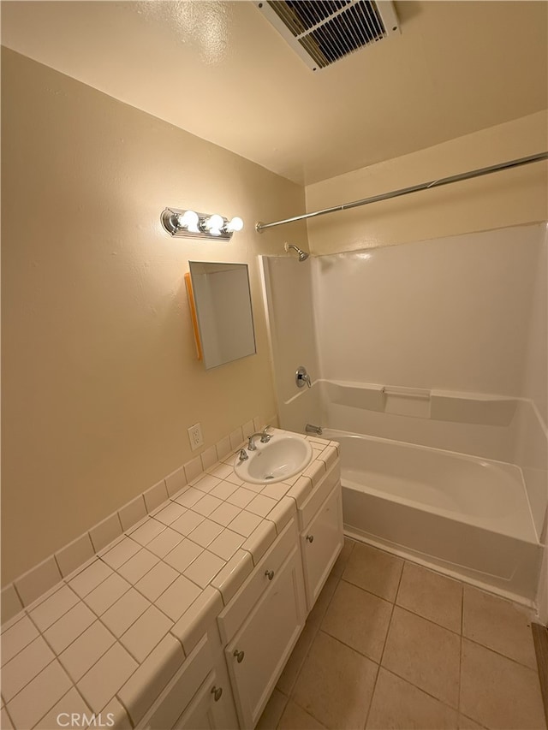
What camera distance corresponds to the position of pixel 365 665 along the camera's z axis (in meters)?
1.25

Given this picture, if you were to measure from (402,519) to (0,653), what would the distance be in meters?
1.73

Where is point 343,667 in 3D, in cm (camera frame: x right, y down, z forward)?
(31, 133, 125)

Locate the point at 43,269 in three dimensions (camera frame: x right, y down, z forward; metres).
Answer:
(-0.70, -0.29, 0.86)

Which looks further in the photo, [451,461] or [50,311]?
[451,461]

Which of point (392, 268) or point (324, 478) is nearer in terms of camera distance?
point (324, 478)

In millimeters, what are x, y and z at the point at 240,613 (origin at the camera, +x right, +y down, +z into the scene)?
(-106, 777, 895)

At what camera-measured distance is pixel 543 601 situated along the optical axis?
130 cm

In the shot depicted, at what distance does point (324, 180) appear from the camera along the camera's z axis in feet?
6.76

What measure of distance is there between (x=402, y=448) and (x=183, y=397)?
5.71 feet

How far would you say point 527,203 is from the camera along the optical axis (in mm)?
1549

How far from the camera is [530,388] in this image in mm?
1664

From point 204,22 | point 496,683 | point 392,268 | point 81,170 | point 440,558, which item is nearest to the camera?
point 204,22

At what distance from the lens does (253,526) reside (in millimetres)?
1028

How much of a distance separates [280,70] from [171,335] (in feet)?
3.38

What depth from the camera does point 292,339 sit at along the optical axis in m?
2.06

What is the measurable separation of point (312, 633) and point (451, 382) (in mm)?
1672

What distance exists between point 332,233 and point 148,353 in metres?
1.64

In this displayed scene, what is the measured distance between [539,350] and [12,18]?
238cm

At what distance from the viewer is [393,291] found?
202cm

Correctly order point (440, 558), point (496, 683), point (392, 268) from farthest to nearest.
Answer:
point (392, 268), point (440, 558), point (496, 683)

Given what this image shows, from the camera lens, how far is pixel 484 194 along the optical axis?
1636 mm

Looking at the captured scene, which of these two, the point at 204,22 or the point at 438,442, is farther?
the point at 438,442
